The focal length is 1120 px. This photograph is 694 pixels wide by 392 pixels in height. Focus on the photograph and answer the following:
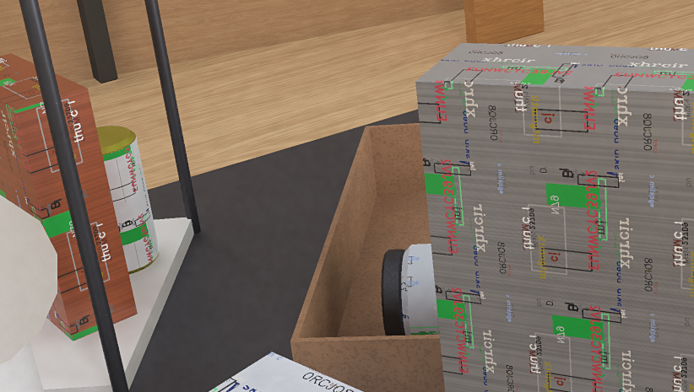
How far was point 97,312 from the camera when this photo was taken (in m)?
0.799

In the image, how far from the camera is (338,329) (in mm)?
892

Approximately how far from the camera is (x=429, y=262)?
0.816 meters

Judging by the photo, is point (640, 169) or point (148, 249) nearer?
point (640, 169)

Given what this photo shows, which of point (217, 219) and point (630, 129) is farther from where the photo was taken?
point (217, 219)

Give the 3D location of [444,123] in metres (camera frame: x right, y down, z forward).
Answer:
(0.046, -0.034, 0.522)

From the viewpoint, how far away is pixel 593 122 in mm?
489

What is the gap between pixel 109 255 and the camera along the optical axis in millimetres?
896

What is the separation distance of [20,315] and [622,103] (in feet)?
1.129

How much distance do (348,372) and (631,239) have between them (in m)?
0.293

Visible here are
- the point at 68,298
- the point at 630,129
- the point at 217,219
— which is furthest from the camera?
the point at 217,219

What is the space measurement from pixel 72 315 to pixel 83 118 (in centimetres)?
16.1

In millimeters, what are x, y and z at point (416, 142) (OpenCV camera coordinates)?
(69, -53, 1098)

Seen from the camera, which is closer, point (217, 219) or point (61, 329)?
point (61, 329)

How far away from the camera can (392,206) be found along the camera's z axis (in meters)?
1.097

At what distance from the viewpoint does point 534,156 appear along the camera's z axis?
0.508 m

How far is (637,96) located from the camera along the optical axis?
0.475 meters

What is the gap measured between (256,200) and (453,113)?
0.656 m

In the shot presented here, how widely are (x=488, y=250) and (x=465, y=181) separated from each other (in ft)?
0.122

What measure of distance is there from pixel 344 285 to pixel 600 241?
0.432 metres

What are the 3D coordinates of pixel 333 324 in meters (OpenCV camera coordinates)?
(-0.011, 0.101, 0.869)

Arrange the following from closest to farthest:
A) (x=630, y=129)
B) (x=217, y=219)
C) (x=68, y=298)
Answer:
(x=630, y=129) < (x=68, y=298) < (x=217, y=219)

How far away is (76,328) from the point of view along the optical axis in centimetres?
89.6
